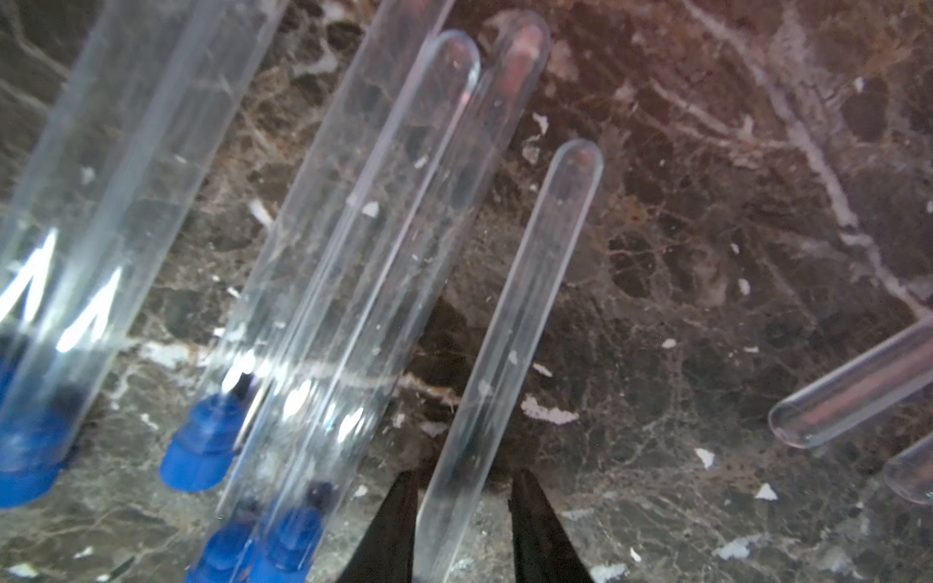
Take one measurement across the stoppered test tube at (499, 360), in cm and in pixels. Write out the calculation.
Actual size ≈ 1.6 cm
Endpoints: (479, 353), (526, 371)
Size in the image = √((526 − 479)² + (371 − 353)²) = 50 px
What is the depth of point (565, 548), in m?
0.06
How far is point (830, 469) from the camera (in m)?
0.12
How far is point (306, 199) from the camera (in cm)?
9.0
